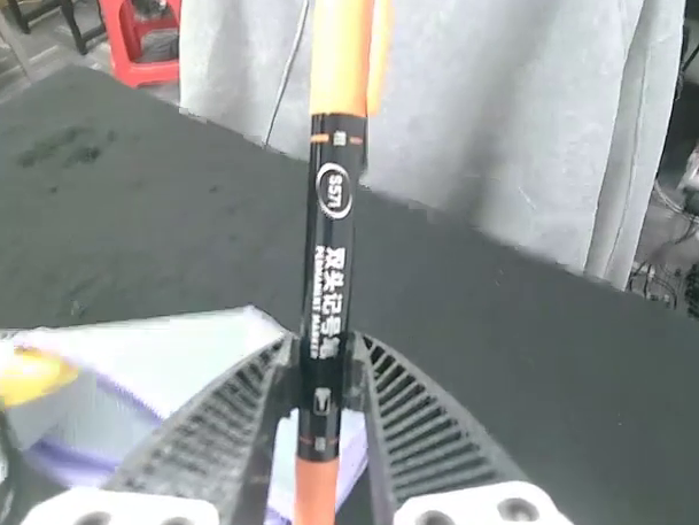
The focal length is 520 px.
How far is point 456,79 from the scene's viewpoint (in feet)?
1.83

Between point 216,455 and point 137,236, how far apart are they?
43.0 centimetres

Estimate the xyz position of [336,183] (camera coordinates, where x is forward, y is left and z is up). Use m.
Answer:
(0.124, 0.003, 0.019)

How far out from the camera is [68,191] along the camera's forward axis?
51.6cm

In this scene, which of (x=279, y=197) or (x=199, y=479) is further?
(x=279, y=197)

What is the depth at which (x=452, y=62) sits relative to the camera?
54.2 cm

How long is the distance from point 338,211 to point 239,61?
1.816 feet

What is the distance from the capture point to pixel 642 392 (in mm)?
386

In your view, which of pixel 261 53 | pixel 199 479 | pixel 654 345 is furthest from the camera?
pixel 261 53

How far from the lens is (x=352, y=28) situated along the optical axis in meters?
0.12

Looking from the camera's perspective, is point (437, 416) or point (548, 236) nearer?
point (437, 416)

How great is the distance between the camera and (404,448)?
0.305 feet

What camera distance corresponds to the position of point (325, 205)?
0.12 m

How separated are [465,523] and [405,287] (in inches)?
14.51

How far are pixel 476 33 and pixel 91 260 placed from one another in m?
0.42

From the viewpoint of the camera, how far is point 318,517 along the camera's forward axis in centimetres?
14.0

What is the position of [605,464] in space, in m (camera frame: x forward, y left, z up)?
(0.357, -0.174, -0.137)

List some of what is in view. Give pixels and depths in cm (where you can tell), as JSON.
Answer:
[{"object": "pouch", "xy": [160, 356]}, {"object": "black-and-orange marker pen", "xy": [332, 242], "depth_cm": 12.7}]
